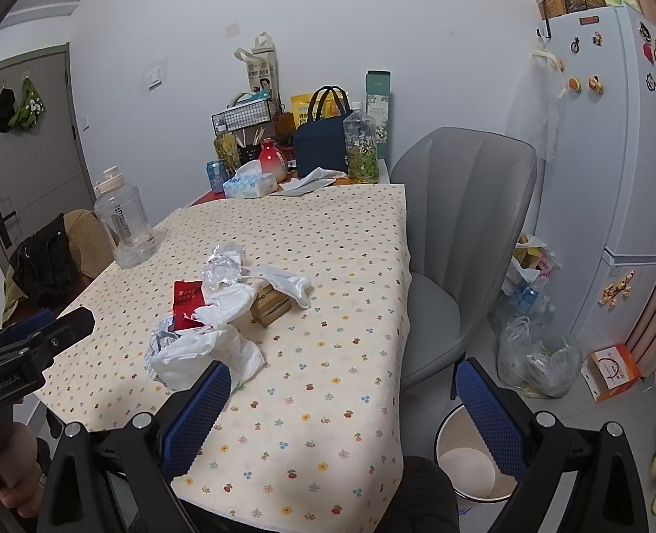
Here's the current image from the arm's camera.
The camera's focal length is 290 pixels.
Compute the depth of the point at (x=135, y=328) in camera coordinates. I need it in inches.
approx. 14.0 inches

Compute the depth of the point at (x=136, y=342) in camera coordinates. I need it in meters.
approx. 0.331 meters

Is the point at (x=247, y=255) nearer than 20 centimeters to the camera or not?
no

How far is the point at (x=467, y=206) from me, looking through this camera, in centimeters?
approx. 67.8 centimeters

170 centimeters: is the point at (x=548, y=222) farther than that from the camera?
no

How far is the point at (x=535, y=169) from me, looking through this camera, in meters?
approx. 0.475 meters

